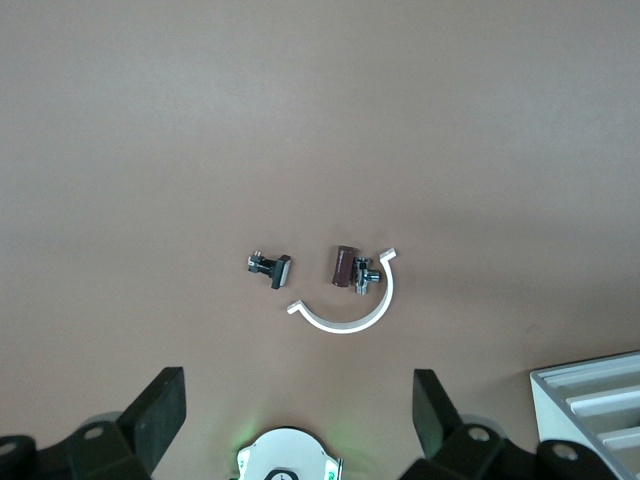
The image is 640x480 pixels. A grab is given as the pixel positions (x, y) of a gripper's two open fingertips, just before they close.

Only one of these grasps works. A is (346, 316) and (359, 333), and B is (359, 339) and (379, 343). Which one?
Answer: A

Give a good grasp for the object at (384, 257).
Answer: [[344, 310], [363, 337]]

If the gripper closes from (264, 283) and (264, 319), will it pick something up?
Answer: No

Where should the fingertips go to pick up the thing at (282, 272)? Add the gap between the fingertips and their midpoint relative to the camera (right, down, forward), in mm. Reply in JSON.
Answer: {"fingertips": [[271, 251], [274, 292]], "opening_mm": 69, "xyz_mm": [-82, 46, 633]}

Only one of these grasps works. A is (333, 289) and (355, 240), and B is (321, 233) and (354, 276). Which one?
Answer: A

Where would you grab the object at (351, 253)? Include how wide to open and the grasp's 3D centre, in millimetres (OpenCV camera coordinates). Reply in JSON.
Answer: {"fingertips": [[353, 242], [357, 295]], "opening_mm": 90, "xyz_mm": [52, 41, 628]}

